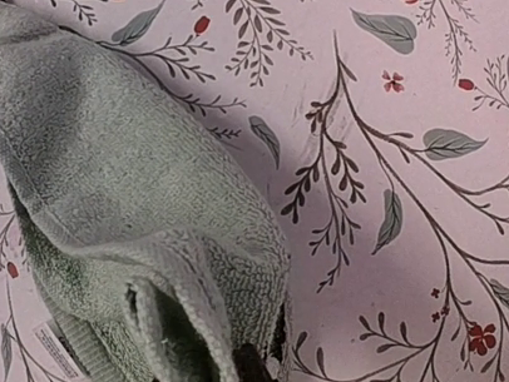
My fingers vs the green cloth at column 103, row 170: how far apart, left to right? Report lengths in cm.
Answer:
left 4
